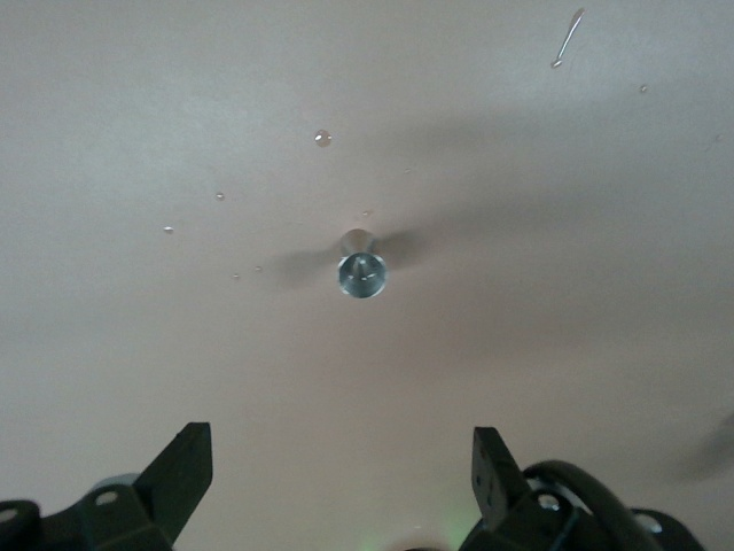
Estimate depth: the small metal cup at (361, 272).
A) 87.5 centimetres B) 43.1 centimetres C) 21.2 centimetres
B) 43.1 centimetres
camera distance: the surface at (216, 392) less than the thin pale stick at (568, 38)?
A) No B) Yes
A) No
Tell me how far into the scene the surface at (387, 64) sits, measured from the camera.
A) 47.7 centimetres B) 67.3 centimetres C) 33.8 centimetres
A) 47.7 centimetres
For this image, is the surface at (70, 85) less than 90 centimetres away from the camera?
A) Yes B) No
A) Yes
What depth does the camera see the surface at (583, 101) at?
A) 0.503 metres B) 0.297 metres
A) 0.503 metres
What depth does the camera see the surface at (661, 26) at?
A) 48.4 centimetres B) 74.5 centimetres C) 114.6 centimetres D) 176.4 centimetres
A) 48.4 centimetres
